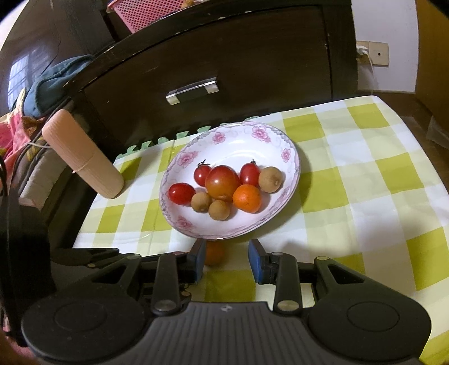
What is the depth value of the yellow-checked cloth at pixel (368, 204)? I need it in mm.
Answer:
about 192mm
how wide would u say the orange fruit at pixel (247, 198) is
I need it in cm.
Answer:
about 3.1cm
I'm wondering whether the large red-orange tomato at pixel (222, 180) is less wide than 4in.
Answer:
yes
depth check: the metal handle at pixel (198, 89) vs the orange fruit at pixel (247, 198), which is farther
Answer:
the metal handle
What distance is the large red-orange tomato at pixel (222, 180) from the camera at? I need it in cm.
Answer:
about 23.2cm
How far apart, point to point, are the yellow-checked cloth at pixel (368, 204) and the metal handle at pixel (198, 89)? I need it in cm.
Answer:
about 28.6cm
